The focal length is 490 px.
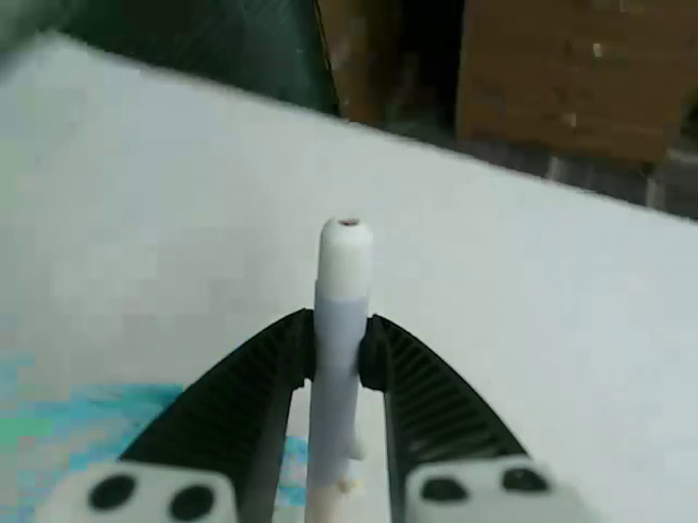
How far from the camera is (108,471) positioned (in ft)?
0.250

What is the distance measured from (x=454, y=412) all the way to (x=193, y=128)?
1.536 ft

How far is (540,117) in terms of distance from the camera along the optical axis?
113.9 centimetres

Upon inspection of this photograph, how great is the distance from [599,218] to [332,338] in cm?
34.0

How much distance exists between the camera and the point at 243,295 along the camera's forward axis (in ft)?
1.342

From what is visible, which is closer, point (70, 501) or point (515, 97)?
point (70, 501)

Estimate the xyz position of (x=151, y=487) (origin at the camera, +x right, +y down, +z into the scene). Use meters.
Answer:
(-0.031, 0.034, 0.074)

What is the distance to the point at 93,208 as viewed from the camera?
1.530 ft

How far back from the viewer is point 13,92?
1.779 ft

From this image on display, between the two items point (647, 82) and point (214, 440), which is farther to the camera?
point (647, 82)

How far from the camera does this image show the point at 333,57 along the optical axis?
1095 millimetres

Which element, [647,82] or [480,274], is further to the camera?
[647,82]

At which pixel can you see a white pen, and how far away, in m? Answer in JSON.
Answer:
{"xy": [340, 274], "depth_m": 0.131}

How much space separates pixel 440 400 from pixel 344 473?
0.072 m

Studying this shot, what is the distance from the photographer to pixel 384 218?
1.399ft

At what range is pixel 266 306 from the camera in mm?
403

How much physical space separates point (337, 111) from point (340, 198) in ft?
2.808

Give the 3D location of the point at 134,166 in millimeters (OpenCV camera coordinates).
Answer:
(-220, -94, 483)
